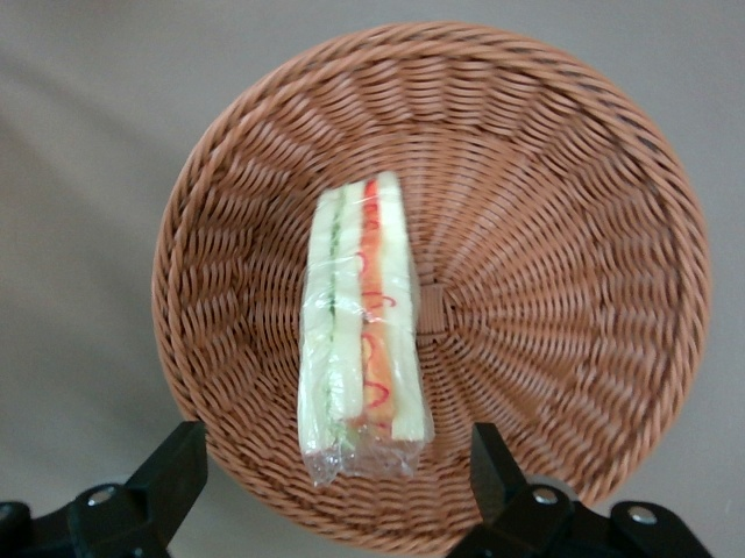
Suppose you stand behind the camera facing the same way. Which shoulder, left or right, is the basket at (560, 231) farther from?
left

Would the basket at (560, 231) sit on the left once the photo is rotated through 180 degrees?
yes

